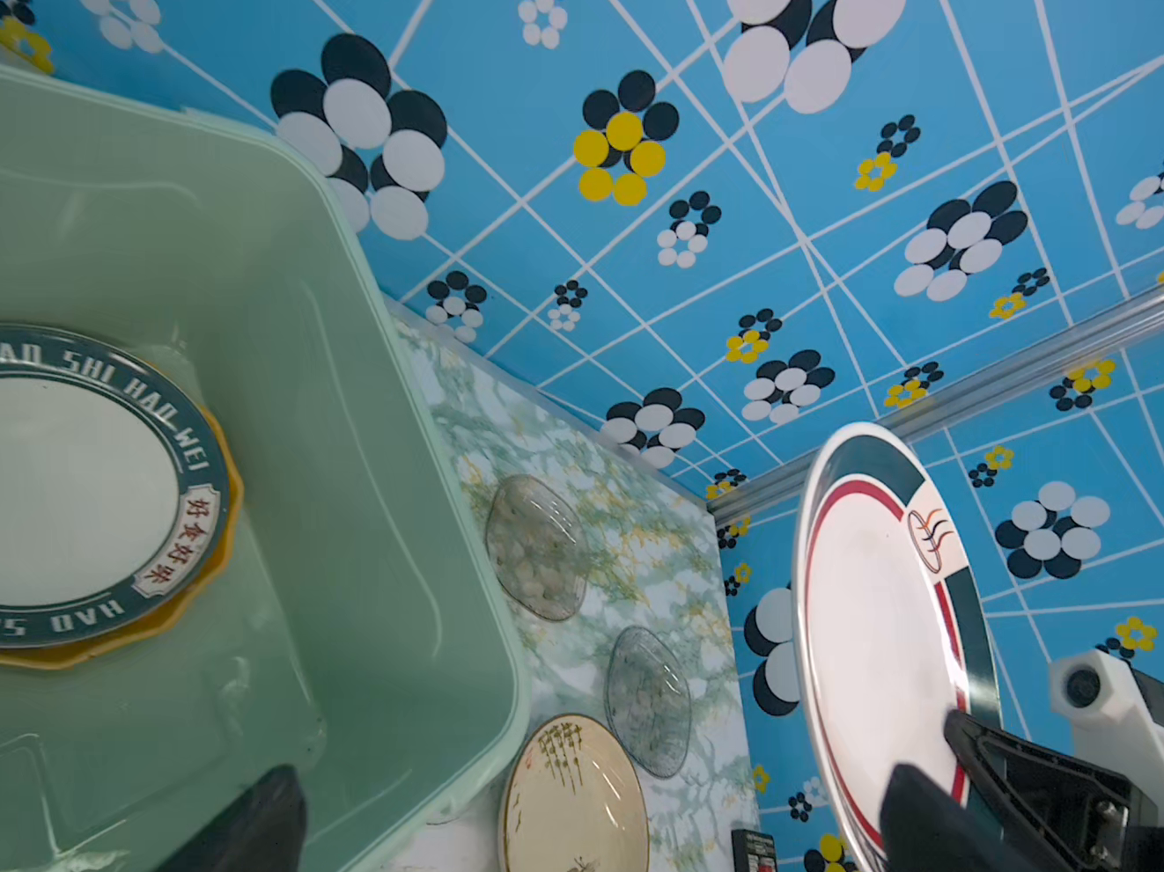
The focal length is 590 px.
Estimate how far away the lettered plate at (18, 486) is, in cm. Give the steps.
Physical span ≈ 17.5 cm
Opposite edges: (5, 326), (5, 648)
Apparent span = 648 − 326 = 322 px
Depth = focal length × physical span / apparent span = 590 × 17.5 / 322 = 32.1 cm
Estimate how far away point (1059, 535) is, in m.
0.688
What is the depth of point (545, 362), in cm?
77.3
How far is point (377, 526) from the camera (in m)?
0.367
